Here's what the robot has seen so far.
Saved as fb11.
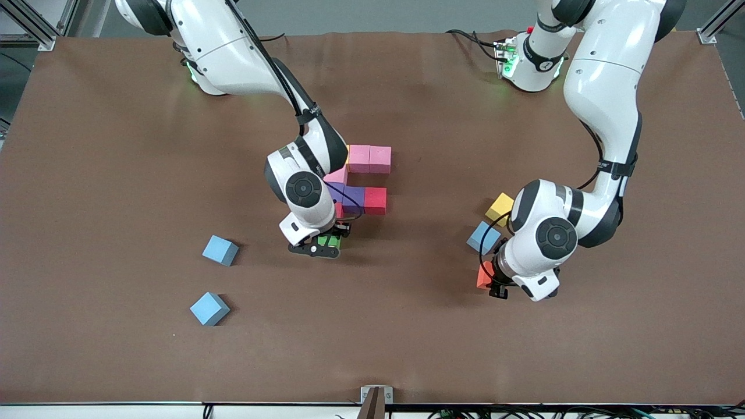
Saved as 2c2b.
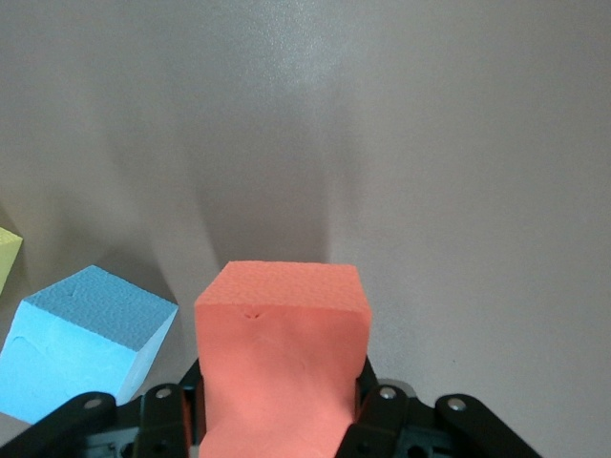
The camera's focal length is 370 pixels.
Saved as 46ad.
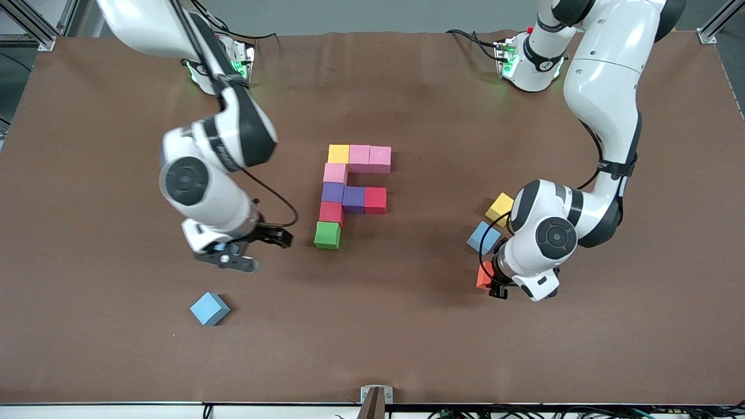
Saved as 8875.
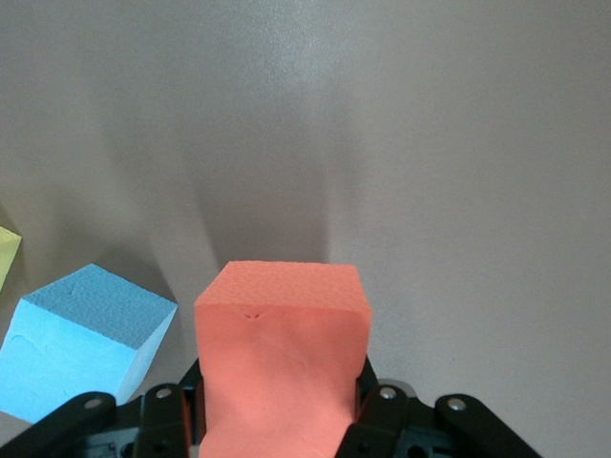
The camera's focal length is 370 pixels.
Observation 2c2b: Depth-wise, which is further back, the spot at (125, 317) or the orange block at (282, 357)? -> The spot at (125, 317), by depth.
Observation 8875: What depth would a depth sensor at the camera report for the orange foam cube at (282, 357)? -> Roughly 123 mm from the viewpoint.
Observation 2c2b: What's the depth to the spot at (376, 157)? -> Approximately 218 mm.
